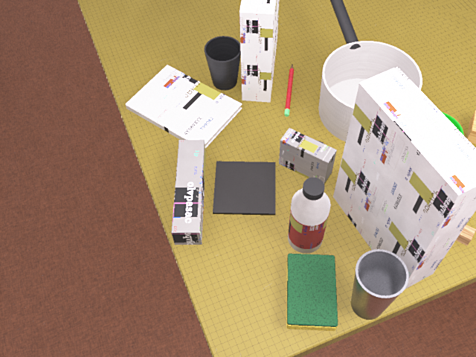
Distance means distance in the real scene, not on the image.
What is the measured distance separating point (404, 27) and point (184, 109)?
1.649 ft

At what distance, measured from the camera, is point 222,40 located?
3.367 feet

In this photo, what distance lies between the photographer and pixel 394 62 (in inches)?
39.39

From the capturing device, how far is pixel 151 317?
155.4 centimetres

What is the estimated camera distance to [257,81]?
3.271 feet

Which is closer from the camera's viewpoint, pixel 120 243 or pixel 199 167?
pixel 199 167

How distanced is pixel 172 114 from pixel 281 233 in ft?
1.019

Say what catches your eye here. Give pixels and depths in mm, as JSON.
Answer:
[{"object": "box", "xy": [189, 193], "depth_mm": 883}, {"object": "cube", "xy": [466, 235], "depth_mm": 852}]

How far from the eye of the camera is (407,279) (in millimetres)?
716

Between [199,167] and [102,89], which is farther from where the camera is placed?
[102,89]

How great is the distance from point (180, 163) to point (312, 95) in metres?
0.304

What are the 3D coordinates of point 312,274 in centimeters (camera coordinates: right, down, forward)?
(11.1, 14.5, 81.9)

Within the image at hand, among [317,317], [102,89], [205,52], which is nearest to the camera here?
[317,317]

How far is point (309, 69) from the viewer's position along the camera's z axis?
1.086 meters

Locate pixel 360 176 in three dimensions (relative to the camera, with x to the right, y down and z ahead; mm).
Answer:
(179, -3, 796)

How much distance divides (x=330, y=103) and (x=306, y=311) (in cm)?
36.2

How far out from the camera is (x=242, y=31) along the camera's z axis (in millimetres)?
903

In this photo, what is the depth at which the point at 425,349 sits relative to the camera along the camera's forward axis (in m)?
1.485
